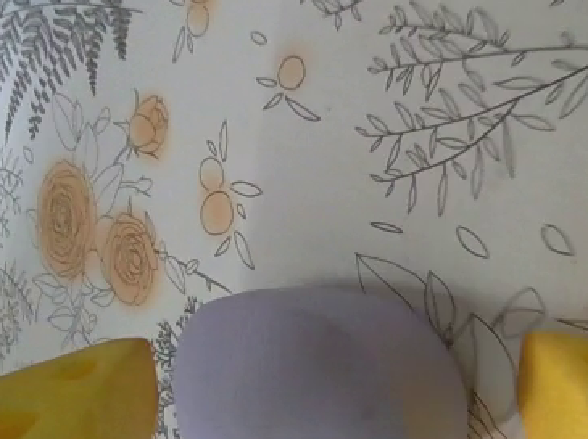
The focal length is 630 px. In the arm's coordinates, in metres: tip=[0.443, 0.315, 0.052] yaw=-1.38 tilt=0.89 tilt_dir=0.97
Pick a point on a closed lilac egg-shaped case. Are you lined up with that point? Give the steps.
Closed lilac egg-shaped case: at (322, 394)
Where the gripper would land if lowered straight down: (365, 359)
Offset right in the picture: about -0.007 m
Offset up in the picture: about -0.006 m
Picture right, in the arm's axes = (cos(yaw), sin(yaw)) = (cos(-1.38), sin(-1.38)) = (0.190, -0.982)
Picture up, in the arm's axes = (-sin(yaw), cos(yaw)) = (0.982, 0.190)
Move = offset right * picture right + offset up * picture up = -0.007 * (0.190, -0.982) + (-0.006) * (0.982, 0.190) = (-0.007, 0.006) m
Goal = tip + move = (0.443, 0.315) + (-0.007, 0.006) = (0.436, 0.321) m
Length of the move = sqrt((-0.007)^2 + 0.006^2) = 0.009 m
Lined up (within 0.02 m)? 0.009 < 0.02, so yes
